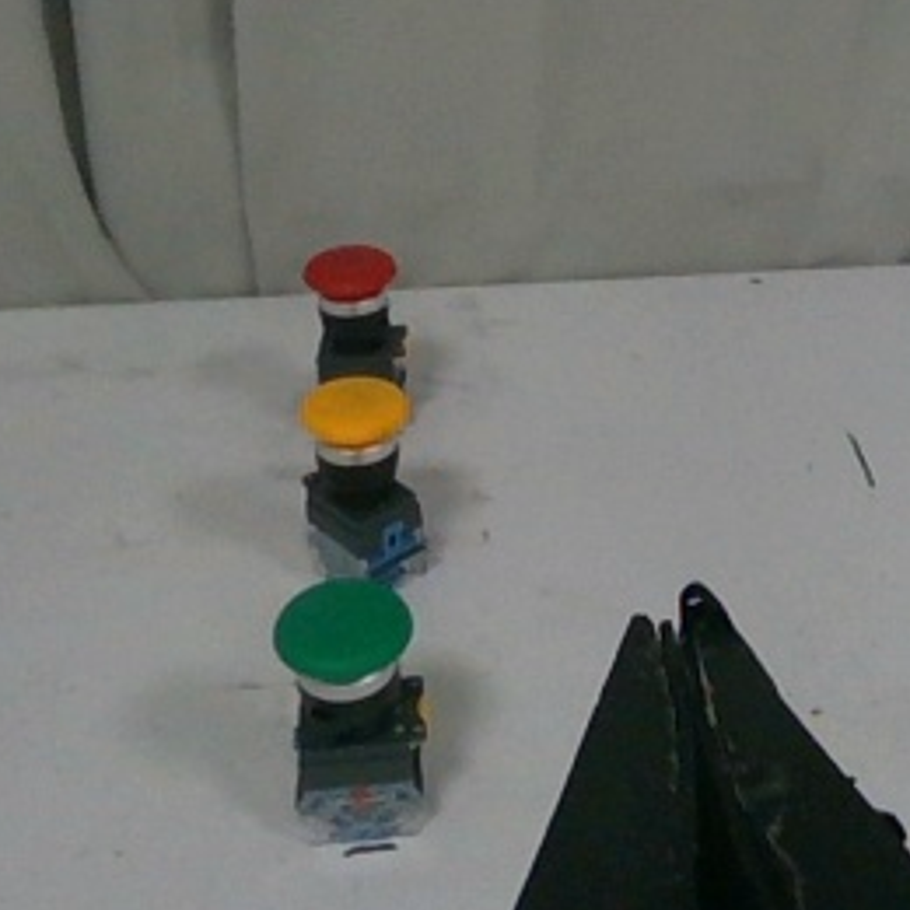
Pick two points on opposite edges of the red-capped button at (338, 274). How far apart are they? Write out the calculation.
Real span ~ 3.7 cm
Opposite edges: (302, 274), (393, 274)
Span in the image = 393 - 302 = 91 px
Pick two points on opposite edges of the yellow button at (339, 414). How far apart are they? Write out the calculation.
Real span ~ 3.5 cm
Opposite edges: (302, 414), (407, 414)
Span in the image = 407 - 302 = 105 px
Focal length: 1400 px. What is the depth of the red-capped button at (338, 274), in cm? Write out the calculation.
Distance from the camera = focal length * real span / span in the image = 1400 * 3.7 / 91 = 56.9 cm
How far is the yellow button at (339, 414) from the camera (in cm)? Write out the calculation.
Distance from the camera = focal length * real span / span in the image = 1400 * 3.5 / 105 = 46.7 cm
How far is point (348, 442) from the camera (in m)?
0.47
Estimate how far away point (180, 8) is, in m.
0.60
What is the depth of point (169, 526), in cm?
54.2
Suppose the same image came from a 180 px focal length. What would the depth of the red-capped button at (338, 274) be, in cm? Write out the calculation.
Distance from the camera = focal length * real span / span in the image = 180 * 3.7 / 91 = 7.3 cm
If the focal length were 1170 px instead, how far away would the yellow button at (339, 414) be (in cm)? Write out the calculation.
Distance from the camera = focal length * real span / span in the image = 1170 * 3.5 / 105 = 39.0 cm
